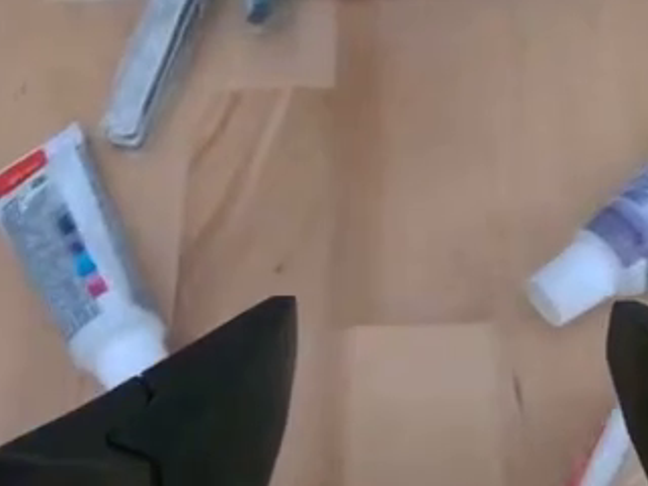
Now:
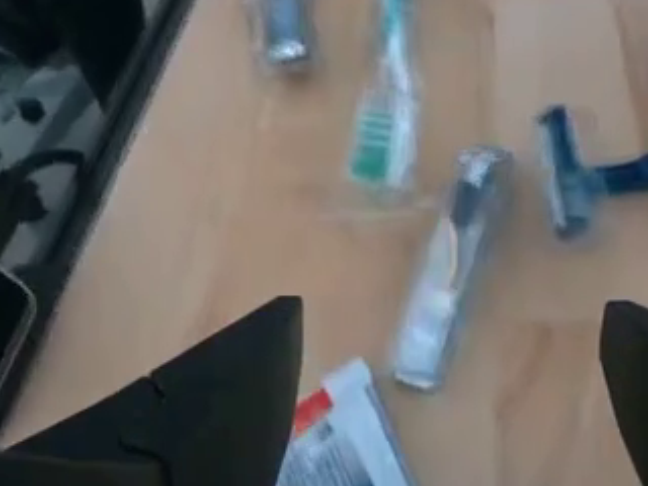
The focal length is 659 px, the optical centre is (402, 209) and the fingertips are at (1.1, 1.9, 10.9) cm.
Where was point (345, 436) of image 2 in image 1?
[54, 184]
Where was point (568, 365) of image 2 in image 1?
[248, 126]
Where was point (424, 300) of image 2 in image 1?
[133, 74]
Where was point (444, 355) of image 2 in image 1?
[147, 119]
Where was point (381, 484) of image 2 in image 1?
[81, 219]
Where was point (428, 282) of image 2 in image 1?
[137, 59]
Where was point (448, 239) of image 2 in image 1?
[154, 23]
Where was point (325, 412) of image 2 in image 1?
[40, 167]
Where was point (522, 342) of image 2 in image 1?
[216, 108]
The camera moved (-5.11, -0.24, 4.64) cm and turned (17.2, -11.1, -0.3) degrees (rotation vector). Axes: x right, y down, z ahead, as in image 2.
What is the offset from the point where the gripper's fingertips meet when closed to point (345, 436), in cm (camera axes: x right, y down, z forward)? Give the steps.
In image 1: (54, 184)
Lens distortion: small
Without the rotation = (54, 184) rotated by (-17.2, 11.1, 0.3) degrees = (196, 379)
Disparity in x = 196 - 345 = -149 px
Pixels from centre = 196 - 402 = -206 px
Depth = (focal length * move right - pixels from centre * move ahead) / disparity = (659 * (-5.11) - (-206) * 4.64) / (-149) = (-3367.49 - (-955.84)) / (-149) = -2411.65 / (-149) = 16.2 cm
Right of the camera = (x - centre x) * depth / focal length = (345 - 402) * 16.2 / 659 = -1.4 cm
Down from the camera = (y - centre y) * depth / focal length = (436 - 209) * 16.2 / 659 = 5.6 cm
Offset = (right, down, depth) - fingertips = (-1.4, 5.6, 16.2) - (1.1, 1.9, 10.9) = (-2.5, 3.7, 5.3) cm
Would the fingertips close on that exact spot? no
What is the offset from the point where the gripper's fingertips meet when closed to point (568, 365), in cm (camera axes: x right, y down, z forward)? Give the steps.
In image 1: (248, 126)
Lens distortion: small
Without the rotation = (248, 126) rotated by (-17.2, 11.1, 0.3) degrees = (379, 325)
Disparity in x = 379 - 568 = -189 px
Pixels from centre = 379 - 402 = -23 px
Depth = (focal length * move right - pixels from centre * move ahead) / disparity = (659 * (-5.11) - (-23) * 4.64) / (-189) = (-3367.49 - (-106.72)) / (-189) = -3260.77 / (-189) = 17.3 cm
Right of the camera = (x - centre x) * depth / focal length = (568 - 402) * 17.3 / 659 = 4.4 cm
Down from the camera = (y - centre y) * depth / focal length = (365 - 209) * 17.3 / 659 = 4.1 cm
Offset = (right, down, depth) - fingertips = (4.4, 4.1, 17.3) - (1.1, 1.9, 10.9) = (3.3, 2.2, 6.4) cm
Would the fingertips close on that exact spot? no
